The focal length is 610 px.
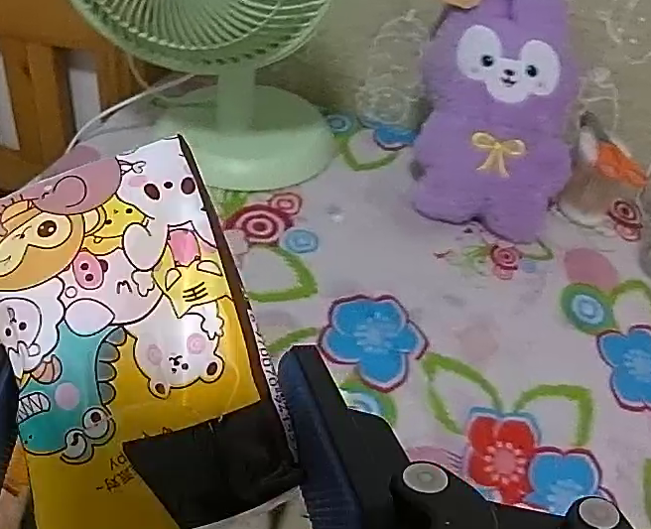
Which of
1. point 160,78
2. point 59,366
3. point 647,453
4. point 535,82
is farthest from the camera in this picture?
point 160,78

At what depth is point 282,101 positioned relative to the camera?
1.961 ft

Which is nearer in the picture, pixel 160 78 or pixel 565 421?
pixel 565 421

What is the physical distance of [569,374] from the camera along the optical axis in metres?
0.41

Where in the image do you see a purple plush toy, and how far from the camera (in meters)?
(498, 112), 0.476 meters

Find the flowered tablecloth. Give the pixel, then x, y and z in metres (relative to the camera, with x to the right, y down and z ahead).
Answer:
(501,370), at (0.125, 0.073, 0.410)

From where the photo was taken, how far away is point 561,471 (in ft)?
1.16

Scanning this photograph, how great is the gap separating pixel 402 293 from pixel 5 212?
1.211 feet

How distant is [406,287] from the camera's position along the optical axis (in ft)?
1.51

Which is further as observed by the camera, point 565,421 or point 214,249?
point 565,421

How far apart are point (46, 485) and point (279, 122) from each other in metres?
0.51

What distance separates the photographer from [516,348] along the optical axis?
42.7 cm

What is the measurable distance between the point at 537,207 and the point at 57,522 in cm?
47.4

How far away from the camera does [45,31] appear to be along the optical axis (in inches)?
25.32

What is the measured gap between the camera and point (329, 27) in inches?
23.37

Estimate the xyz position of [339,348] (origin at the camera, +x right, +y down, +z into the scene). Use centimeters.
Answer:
(1.1, 5.5, 40.5)

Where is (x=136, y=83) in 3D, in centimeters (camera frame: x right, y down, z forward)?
(-21.0, -20.6, 65.0)

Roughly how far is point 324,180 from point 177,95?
20.3 centimetres

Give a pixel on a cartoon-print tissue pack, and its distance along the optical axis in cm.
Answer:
[114, 320], 10.0 cm

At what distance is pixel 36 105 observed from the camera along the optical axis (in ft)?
2.39
